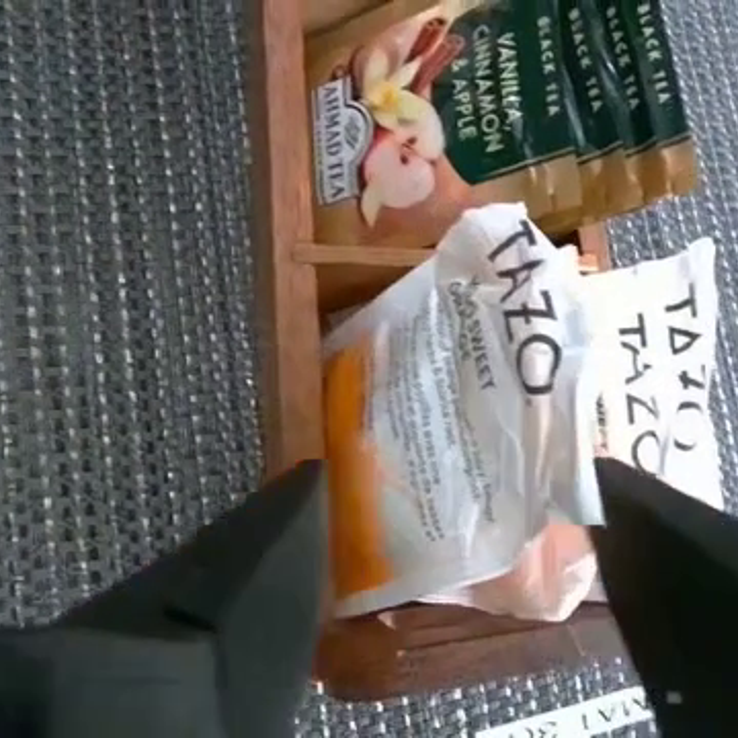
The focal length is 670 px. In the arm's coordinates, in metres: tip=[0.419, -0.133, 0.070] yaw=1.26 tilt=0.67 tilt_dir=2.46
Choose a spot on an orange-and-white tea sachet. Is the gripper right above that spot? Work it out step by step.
Orange-and-white tea sachet: pixel (443, 443)
Spot straight below the gripper: (456, 485)
Error right in the picture ≈ -0.001 m
Error up in the picture ≈ 0.008 m
Picture right, in the arm's axes = (cos(yaw), sin(yaw)) = (cos(1.26), sin(1.26)) = (0.306, 0.952)
Picture up, in the arm's axes = (-sin(yaw), cos(yaw)) = (-0.952, 0.306)
Move = error right × picture right + error up × picture up = -0.001 × (0.306, 0.952) + 0.008 × (-0.952, 0.306) = (-0.008, 0.001) m
Goal = tip + move = (0.419, -0.133) + (-0.008, 0.001) = (0.411, -0.132) m
Length of the move = √((-0.008)² + 0.001²) = 0.008 m
Lined up (within 0.02 m)? 0.008 < 0.02, so yes
